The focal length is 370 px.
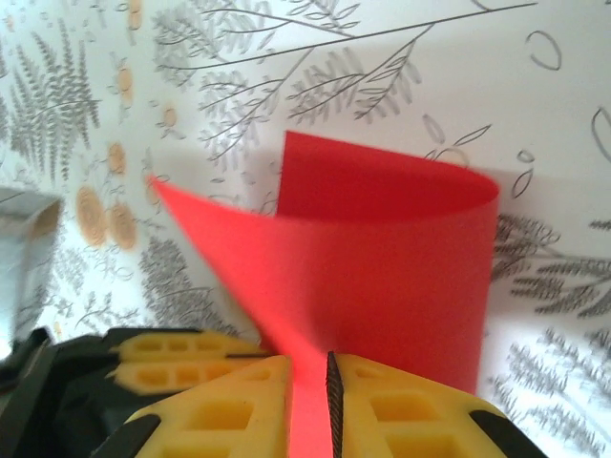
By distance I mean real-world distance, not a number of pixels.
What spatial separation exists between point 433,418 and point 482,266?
49 mm

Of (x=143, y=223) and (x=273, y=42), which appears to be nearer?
(x=273, y=42)

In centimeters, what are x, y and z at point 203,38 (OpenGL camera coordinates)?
(-4.3, 7.9, -15.4)

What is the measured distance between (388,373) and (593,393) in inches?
2.37

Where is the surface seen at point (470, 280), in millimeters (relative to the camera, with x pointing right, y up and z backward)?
(43, -14, -99)

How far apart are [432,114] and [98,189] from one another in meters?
0.208

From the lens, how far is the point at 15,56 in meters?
0.271

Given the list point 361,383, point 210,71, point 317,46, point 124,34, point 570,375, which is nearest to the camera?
point 361,383

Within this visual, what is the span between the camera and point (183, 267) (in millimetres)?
191

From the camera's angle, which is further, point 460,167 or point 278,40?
point 278,40

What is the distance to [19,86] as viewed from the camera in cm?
27.7

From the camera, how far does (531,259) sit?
97 millimetres

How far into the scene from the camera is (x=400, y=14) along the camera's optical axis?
0.106 metres

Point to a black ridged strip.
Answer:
[333, 393]

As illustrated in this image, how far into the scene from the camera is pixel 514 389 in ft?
0.346

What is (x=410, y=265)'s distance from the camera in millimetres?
96

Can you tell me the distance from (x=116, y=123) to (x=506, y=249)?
20.2cm

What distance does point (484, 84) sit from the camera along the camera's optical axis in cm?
9.6
